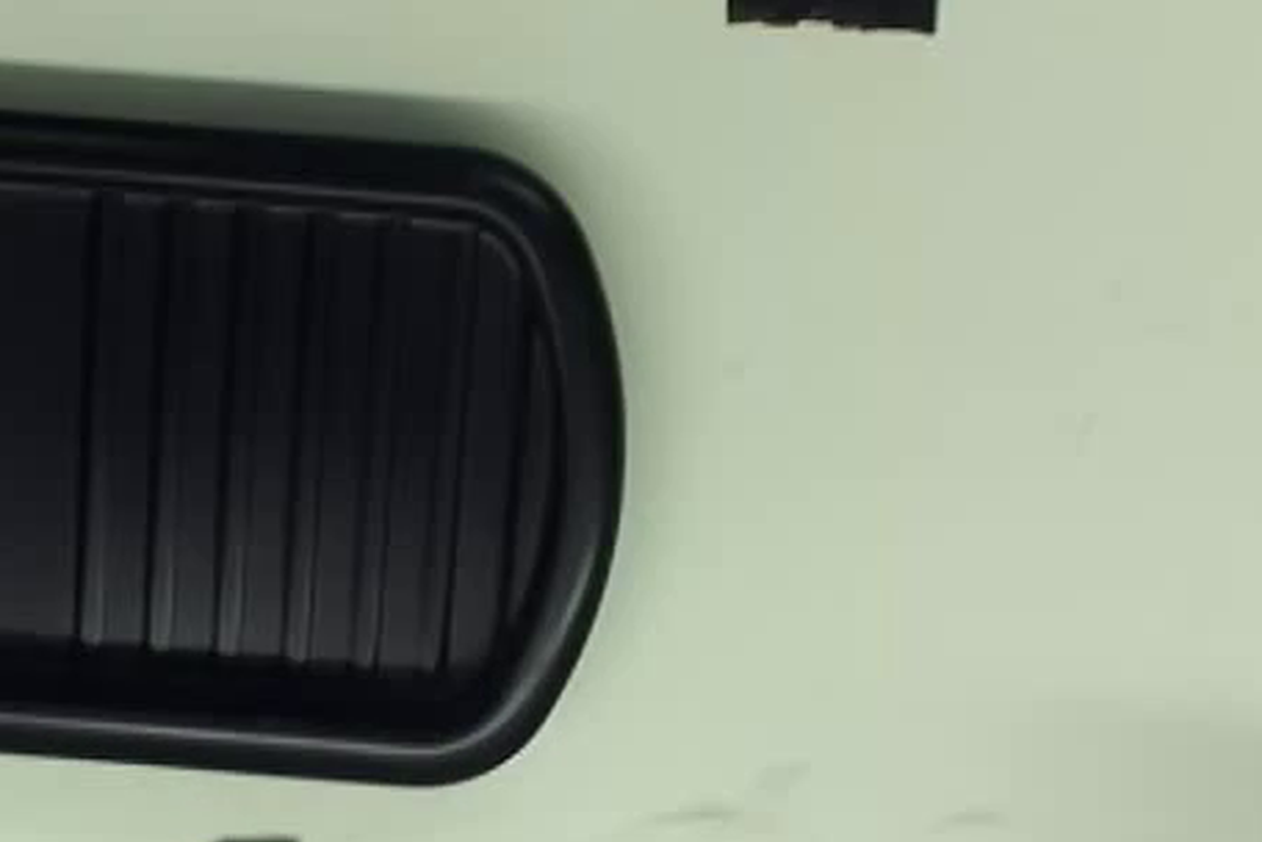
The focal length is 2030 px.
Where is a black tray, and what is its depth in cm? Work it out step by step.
Location: (84, 425)
Endpoints: (53, 751), (103, 122)
Apparent span = sqrt((103 - 53)^2 + (751 - 122)^2) = 631 px
Actual span ≈ 15.0 cm
Depth = focal length * actual span / apparent span = 2030 * 15.0 / 631 = 48.3 cm
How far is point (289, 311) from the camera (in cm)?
49.6
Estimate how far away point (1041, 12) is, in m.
0.483
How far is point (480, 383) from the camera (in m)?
0.496
